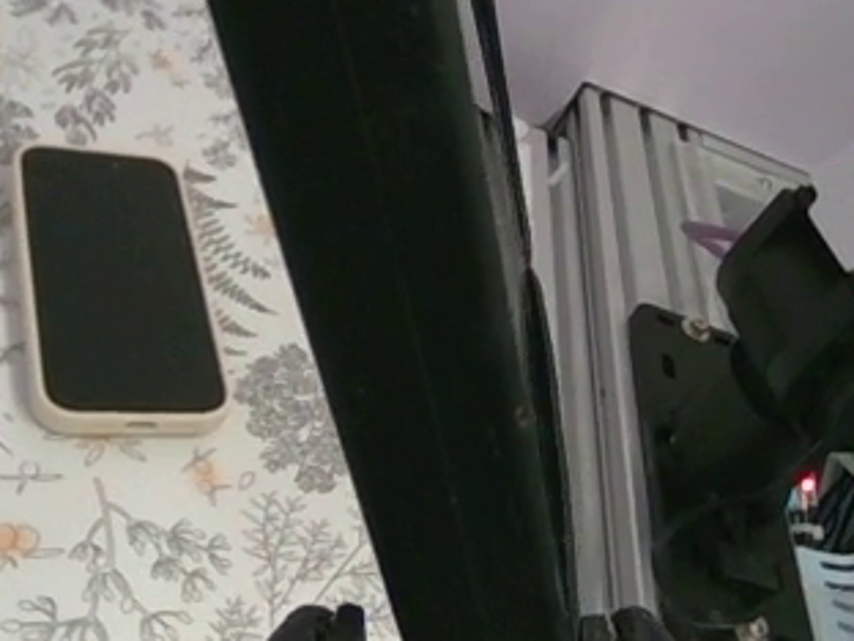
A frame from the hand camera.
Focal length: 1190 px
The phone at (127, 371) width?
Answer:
I'd say 7.2cm.
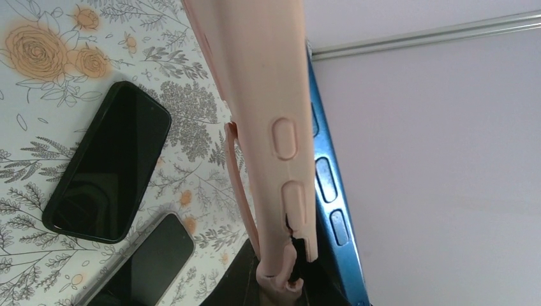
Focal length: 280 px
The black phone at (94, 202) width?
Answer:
I'd say 7.5cm.
